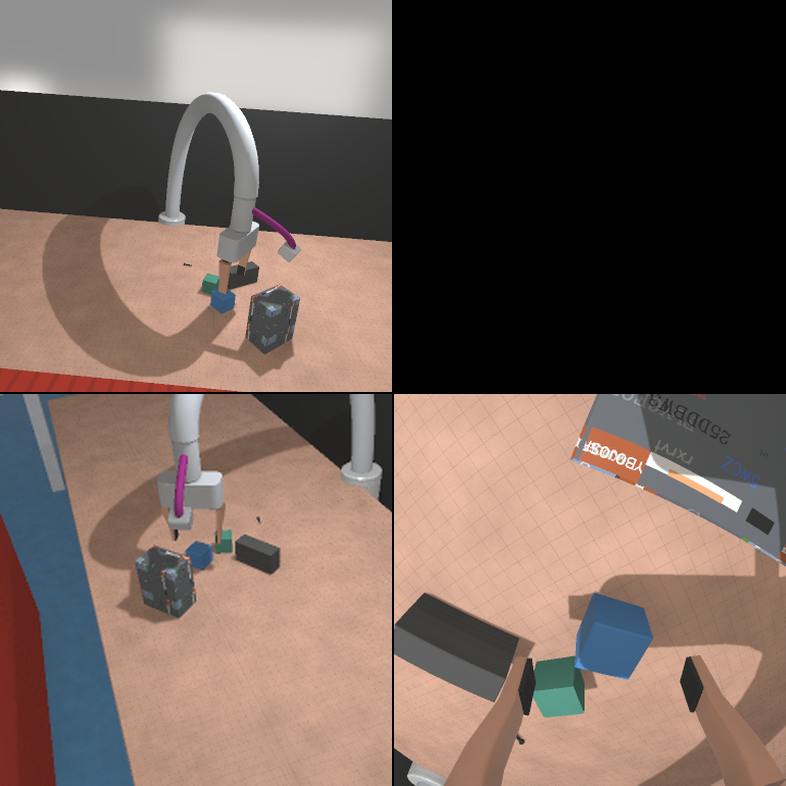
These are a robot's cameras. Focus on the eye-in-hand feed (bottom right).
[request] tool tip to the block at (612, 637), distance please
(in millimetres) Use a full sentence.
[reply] Measured at the fingertips, my distance to the block at (612, 637) is 30 millimetres.
